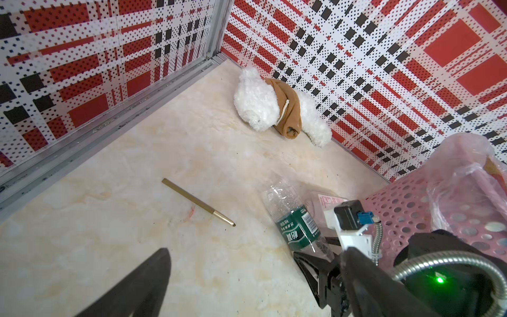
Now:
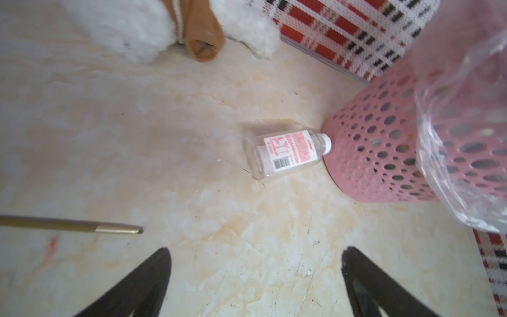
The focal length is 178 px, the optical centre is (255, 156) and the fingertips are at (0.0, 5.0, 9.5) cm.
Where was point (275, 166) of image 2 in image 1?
[324, 215]
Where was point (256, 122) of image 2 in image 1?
[308, 184]
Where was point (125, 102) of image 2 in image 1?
[239, 147]
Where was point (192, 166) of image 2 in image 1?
[268, 196]
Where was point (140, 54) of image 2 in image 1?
[261, 126]
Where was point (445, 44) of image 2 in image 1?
[443, 165]
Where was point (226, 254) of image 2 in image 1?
[279, 269]
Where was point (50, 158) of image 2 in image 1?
[200, 164]
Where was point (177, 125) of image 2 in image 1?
[262, 169]
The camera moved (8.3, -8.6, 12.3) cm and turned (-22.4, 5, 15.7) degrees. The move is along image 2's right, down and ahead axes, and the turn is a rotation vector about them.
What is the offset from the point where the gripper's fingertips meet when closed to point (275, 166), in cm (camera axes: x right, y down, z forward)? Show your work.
Same point in image 1: (324, 215)
Lens distortion: small, but non-square pixels can throw off triangulation
Estimated depth ≈ 26.1 cm
Right of the camera = (x - centre x) · depth / focal length = (275 - 255) · 26.1 / 178 = 2.9 cm
Down from the camera = (y - centre y) · depth / focal length = (166 - 156) · 26.1 / 178 = 1.5 cm
Offset = (right, down, depth) - fingertips = (2.9, 1.5, 26.1) - (0.0, 5.0, 9.5) = (2.9, -3.5, 16.6) cm
Between the fingers? no
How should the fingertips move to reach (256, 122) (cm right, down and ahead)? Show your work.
Same point in image 1: (308, 184)
Lens distortion: small
Corrected for the turn = (308, 184) rotated by (22.4, -5, -15.7) degrees = (289, 101)
Parallax in x = 289 - 256 = 33 px
Pixels from centre = 289 - 255 = 34 px
Depth = (focal length · move right - pixels from centre · move ahead) / parallax = (178 · 8.3 - 34 · 12.3) / 33 = (1477.4 - 418.2) / 33 = 1059.2 / 33 = 32.1 cm
Right of the camera ≈ 0.0 cm
Down from the camera ≈ -5.8 cm
Offset = (right, down, depth) - fingertips = (0.0, -5.8, 32.1) - (0.0, 5.0, 9.5) = (0.0, -10.8, 22.6) cm
Between the fingers? no
